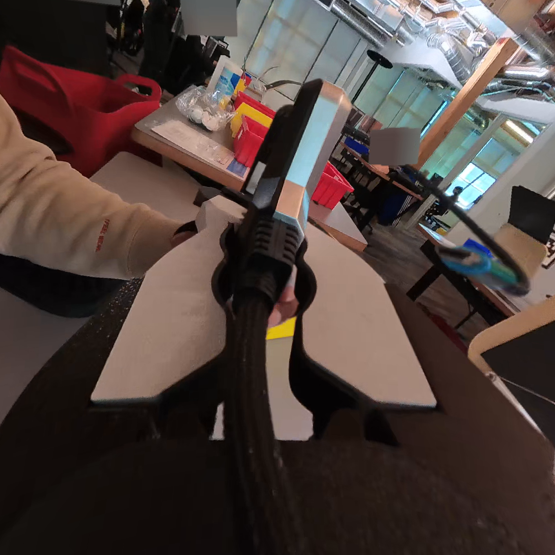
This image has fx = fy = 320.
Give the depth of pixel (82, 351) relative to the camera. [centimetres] 7.2 centimetres
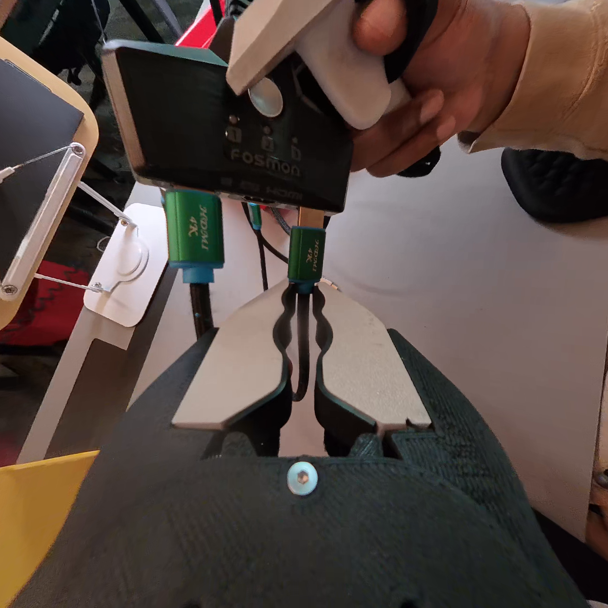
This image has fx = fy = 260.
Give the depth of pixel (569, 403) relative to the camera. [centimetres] 24.8 centimetres
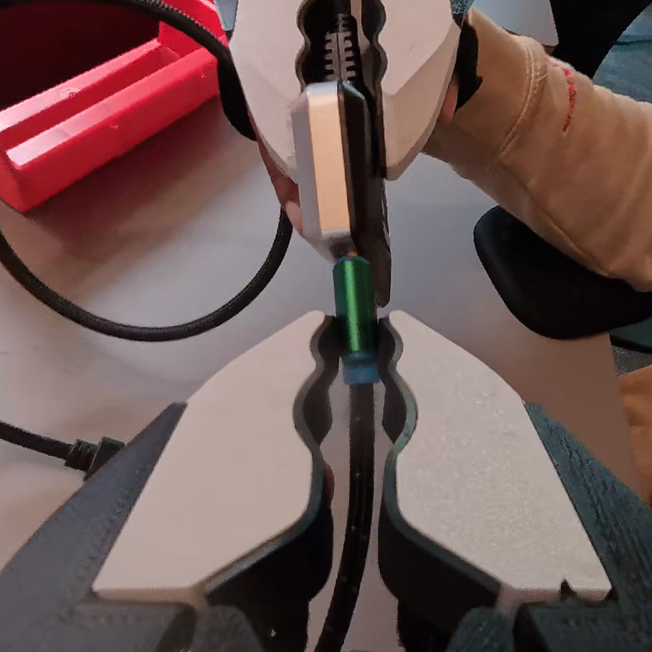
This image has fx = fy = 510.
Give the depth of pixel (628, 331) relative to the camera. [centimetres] 46.8 centimetres
